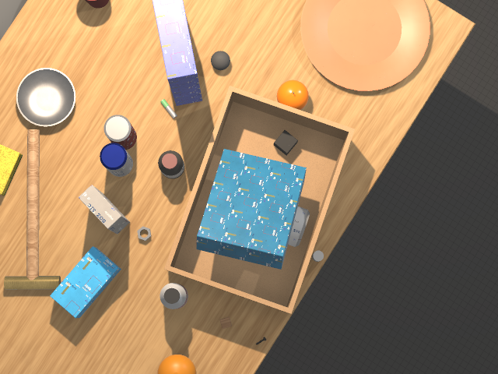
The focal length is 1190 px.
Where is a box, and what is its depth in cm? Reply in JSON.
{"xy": [251, 209], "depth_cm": 227.3}
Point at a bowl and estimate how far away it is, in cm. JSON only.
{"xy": [46, 97], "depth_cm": 243.6}
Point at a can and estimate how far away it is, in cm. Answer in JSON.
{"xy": [120, 131], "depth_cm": 229.9}
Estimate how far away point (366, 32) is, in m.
2.452
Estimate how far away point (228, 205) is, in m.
2.275
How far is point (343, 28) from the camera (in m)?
2.453
